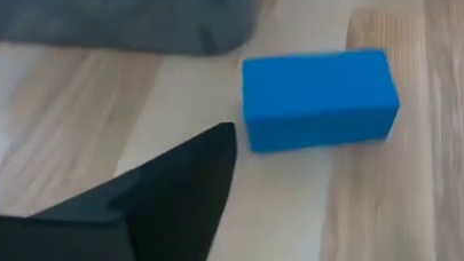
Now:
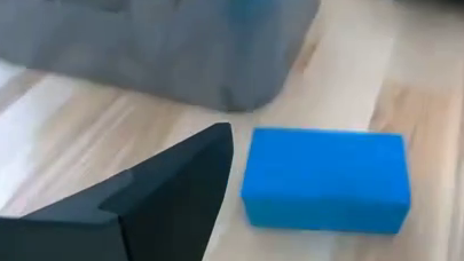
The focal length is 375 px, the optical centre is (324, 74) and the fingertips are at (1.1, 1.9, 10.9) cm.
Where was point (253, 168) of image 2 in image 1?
[251, 97]
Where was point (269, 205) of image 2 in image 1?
[271, 128]
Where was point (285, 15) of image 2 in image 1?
out of view
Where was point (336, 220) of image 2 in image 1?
[334, 133]
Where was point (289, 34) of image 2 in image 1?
out of view
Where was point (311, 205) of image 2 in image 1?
[313, 121]
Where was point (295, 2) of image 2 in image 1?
out of view
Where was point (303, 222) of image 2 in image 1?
[301, 140]
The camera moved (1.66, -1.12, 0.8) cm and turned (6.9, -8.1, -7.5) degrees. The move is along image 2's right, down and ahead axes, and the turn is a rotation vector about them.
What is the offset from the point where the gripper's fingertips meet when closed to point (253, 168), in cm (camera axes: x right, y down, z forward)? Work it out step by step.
Same point in image 1: (251, 97)
Lens distortion: small
With the camera's turn undone = (251, 97) rotated by (-6.9, 8.1, 7.5) degrees = (299, 136)
Disparity in x = 299 - 253 = 46 px
Pixels from centre = 299 - 324 = -25 px
Depth = (focal length · move right - pixels from centre · move ahead) / disparity = (375 · 1.66 - (-25) · 0.8) / 46 = (622.5 - (-20)) / 46 = 642.5 / 46 = 14.0 cm
Right of the camera = (x - centre x) · depth / focal length = (253 - 324) · 14.0 / 375 = -2.7 cm
Down from the camera = (y - centre y) · depth / focal length = (168 - 74) · 14.0 / 375 = 3.5 cm
Offset = (right, down, depth) - fingertips = (-2.7, 3.5, 14.0) - (1.1, 1.9, 10.9) = (-3.8, 1.6, 3.1) cm
Would closing now pinch that exact spot? no
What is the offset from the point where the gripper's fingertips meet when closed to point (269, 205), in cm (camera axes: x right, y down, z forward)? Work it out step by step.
Same point in image 1: (271, 128)
Lens distortion: small
With the camera's turn undone = (271, 128) rotated by (-6.9, 8.1, 7.5) degrees = (314, 170)
Disparity in x = 314 - 269 = 45 px
Pixels from centre = 314 - 324 = -10 px
Depth = (focal length · move right - pixels from centre · move ahead) / disparity = (375 · 1.66 - (-10) · 0.8) / 45 = (622.5 - (-8)) / 45 = 630.5 / 45 = 14.0 cm
Right of the camera = (x - centre x) · depth / focal length = (269 - 324) · 14.0 / 375 = -2.1 cm
Down from the camera = (y - centre y) · depth / focal length = (205 - 74) · 14.0 / 375 = 4.9 cm
Offset = (right, down, depth) - fingertips = (-2.1, 4.9, 14.0) - (1.1, 1.9, 10.9) = (-3.2, 3.0, 3.1) cm
Would closing now pinch that exact spot? no
